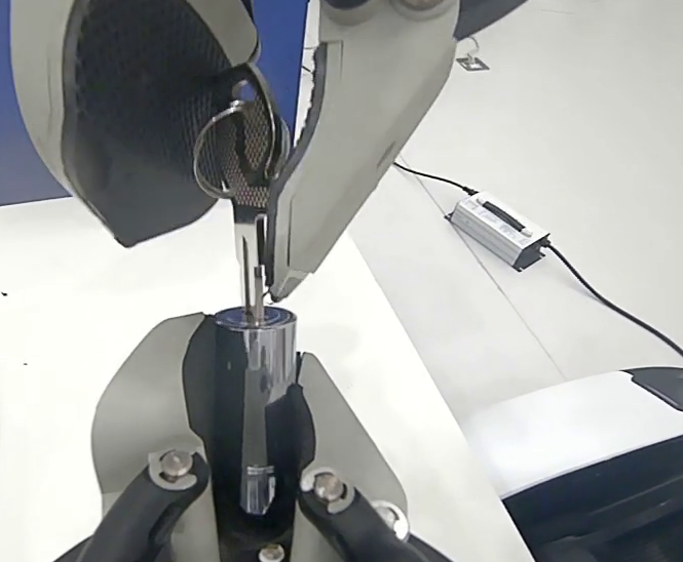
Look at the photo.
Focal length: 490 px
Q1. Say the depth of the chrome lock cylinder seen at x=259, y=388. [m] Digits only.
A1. 0.105

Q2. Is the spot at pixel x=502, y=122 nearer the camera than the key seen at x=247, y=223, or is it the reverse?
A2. key seen at x=247, y=223

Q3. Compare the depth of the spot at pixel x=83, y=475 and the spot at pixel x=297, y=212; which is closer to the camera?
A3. spot at pixel x=297, y=212

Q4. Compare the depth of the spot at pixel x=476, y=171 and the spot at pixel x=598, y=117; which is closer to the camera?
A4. spot at pixel x=476, y=171

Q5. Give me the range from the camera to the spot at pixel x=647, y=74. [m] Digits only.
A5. 2.821

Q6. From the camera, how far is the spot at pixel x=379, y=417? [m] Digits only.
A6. 0.404

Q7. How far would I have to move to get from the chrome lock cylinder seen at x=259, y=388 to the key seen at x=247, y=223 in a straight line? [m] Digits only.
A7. 0.036

